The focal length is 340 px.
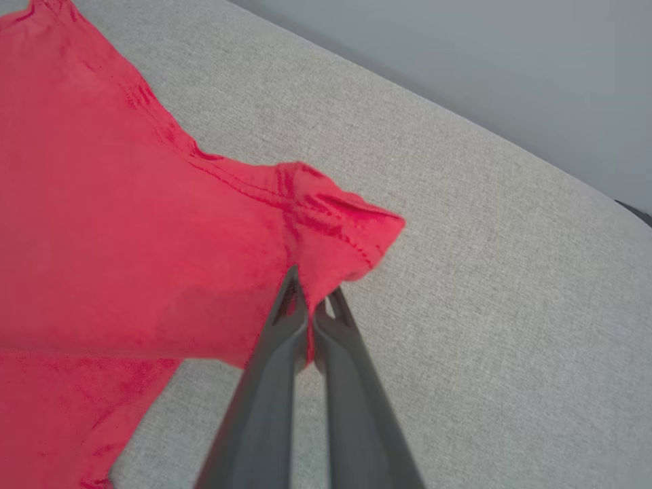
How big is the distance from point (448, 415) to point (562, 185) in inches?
8.70

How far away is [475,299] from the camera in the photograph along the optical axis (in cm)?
24.4

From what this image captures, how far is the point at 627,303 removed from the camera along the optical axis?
282 mm

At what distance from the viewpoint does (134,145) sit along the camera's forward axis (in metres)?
0.204

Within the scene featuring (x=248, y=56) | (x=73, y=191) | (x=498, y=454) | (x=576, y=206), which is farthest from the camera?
(x=576, y=206)

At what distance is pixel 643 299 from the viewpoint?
289mm

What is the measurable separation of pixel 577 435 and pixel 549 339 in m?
0.068

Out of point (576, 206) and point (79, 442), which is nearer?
point (79, 442)

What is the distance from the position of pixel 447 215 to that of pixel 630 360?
184mm

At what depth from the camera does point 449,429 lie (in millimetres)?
220

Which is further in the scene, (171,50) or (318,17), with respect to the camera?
(318,17)

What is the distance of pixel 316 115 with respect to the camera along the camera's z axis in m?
0.255

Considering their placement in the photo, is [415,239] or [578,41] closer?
[415,239]

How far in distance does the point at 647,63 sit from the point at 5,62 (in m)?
0.537

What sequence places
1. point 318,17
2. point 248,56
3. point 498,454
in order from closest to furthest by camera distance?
point 498,454, point 248,56, point 318,17

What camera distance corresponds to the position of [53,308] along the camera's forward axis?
6.67 inches

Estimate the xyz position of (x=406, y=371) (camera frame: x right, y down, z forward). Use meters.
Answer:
(0.051, 0.082, 0.221)

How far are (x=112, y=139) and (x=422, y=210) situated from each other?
8.58 inches

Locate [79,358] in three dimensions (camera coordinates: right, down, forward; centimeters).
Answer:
(-13.5, 6.3, 17.0)

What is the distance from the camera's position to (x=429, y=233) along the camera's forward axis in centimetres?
24.9

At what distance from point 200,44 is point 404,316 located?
0.253 metres

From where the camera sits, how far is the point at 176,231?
19.6 centimetres

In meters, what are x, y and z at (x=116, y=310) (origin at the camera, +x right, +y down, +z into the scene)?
(-0.118, 0.037, 0.178)
